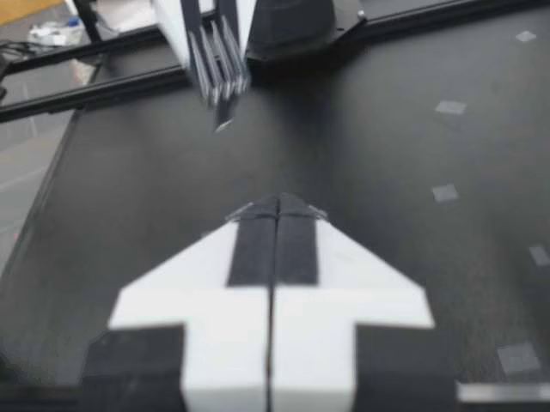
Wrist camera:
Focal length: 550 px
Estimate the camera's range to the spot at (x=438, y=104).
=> The depth is 23.2 inches.
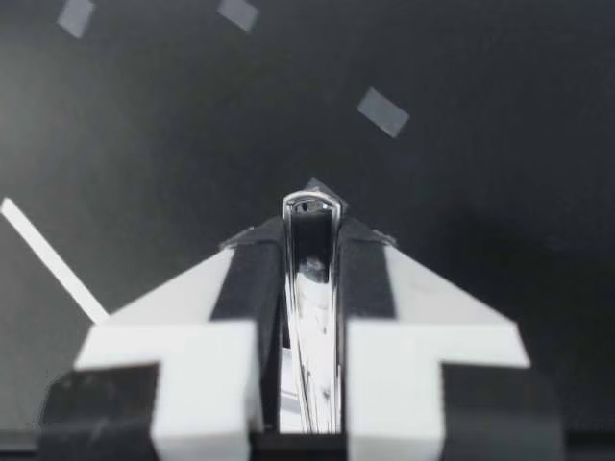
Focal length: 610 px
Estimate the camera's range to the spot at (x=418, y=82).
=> The depth is 8.5 inches.
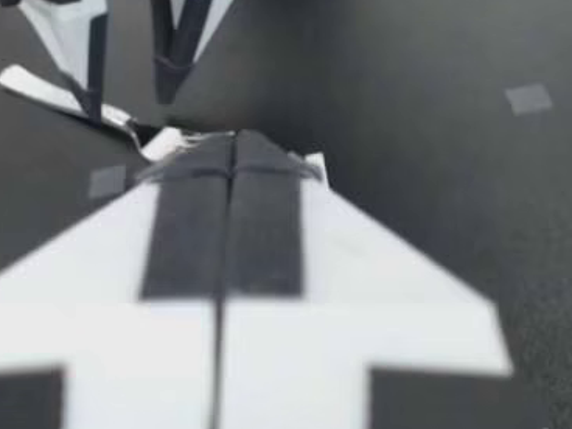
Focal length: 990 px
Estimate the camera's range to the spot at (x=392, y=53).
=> The depth is 21.1 inches.
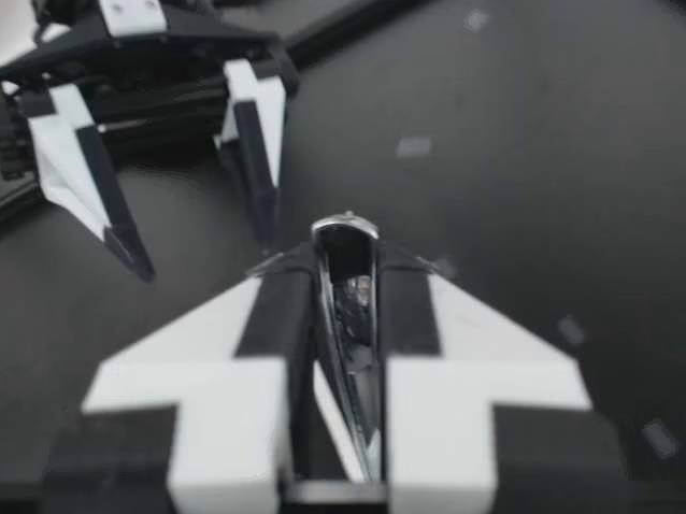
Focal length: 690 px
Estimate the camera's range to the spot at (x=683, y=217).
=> The depth is 17.1 inches.
